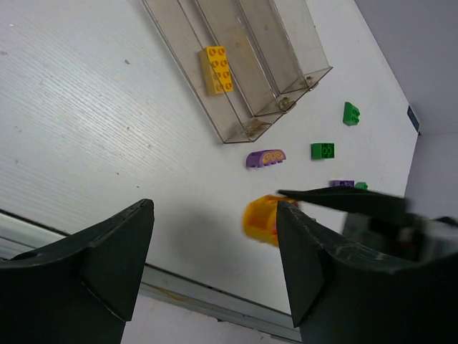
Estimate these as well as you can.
**Question:** Sweeping right in the camera image, does the gripper travel toward or away from the purple lego seen at 262,158?
A) away from
B) toward
**Answer:** B)

**Question:** Would an arrow drawn from the gripper pointing away from the purple lego seen at 262,158 aim to the left or right?
A) left
B) right
**Answer:** A)

**Question:** Using screen coordinates where y increases downward, is the dy needed to move a cursor from the purple lego seen at 262,158 to the yellow brick seen at 213,59 positive or negative?
A) positive
B) negative
**Answer:** B)

